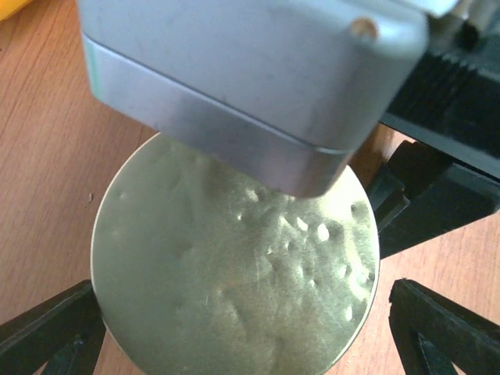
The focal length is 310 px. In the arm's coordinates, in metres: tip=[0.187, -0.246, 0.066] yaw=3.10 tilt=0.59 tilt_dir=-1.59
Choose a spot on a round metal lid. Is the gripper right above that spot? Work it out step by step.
Round metal lid: pixel (224, 275)
Spot straight below the gripper: (249, 299)
Error right in the picture ≈ -0.006 m
Error up in the picture ≈ 0.009 m
Picture right, in the arm's axes = (cos(yaw), sin(yaw)) = (cos(3.10), sin(3.10)) = (-0.999, 0.042)
Picture up, in the arm's axes = (-sin(yaw), cos(yaw)) = (-0.042, -0.999)
Move = error right × picture right + error up × picture up = -0.006 × (-0.999, 0.042) + 0.009 × (-0.042, -0.999) = (0.006, -0.009) m
Target = tip + move = (0.187, -0.246) + (0.006, -0.009) = (0.193, -0.255) m
Distance to move = √(0.006² + (-0.009)²) = 0.011 m
Lined up (within 0.02 m)? 0.011 < 0.02, so yes
